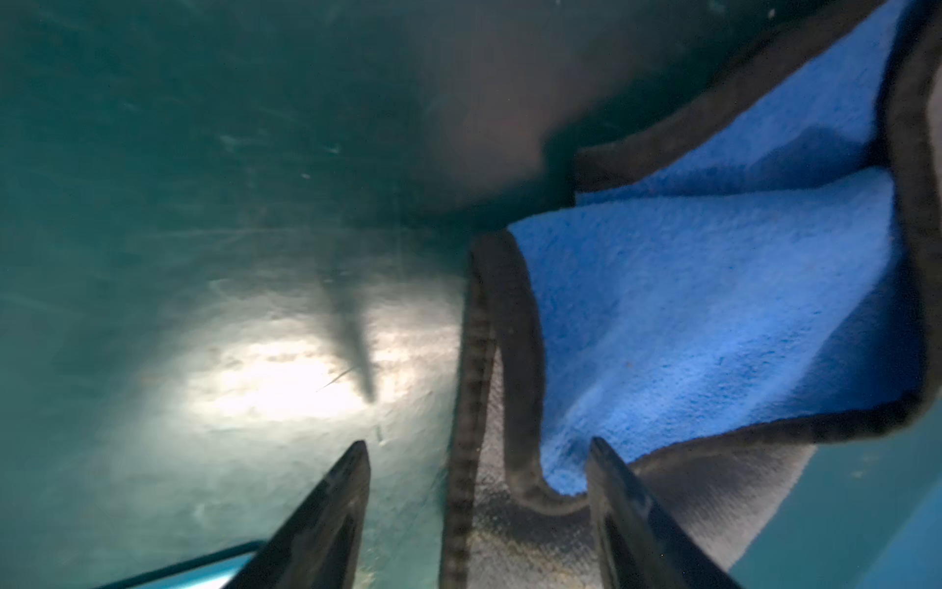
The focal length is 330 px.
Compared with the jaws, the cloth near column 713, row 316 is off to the right.
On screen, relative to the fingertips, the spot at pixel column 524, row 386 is higher.
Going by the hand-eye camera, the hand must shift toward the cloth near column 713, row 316 up.
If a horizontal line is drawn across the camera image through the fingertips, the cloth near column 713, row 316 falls above it.
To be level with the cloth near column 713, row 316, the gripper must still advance 2.1 centimetres.
